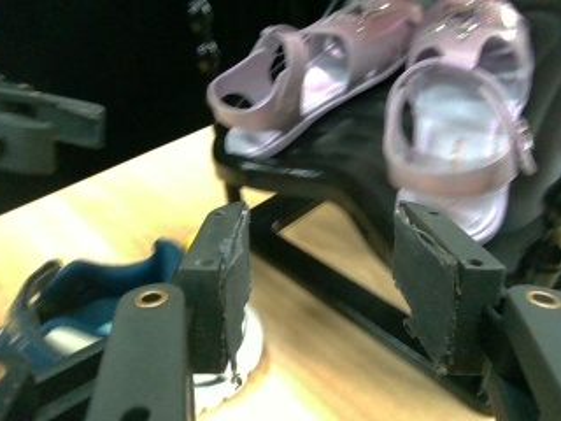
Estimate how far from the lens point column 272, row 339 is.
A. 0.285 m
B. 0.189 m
A.

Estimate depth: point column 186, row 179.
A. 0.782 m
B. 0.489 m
B.

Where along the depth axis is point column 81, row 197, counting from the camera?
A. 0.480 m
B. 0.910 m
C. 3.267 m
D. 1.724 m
A.

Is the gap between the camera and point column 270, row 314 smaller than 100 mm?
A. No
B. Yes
A.

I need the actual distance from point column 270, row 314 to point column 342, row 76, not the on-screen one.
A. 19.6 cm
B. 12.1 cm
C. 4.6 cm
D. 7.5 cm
A.

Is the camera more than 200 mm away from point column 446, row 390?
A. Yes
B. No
A.

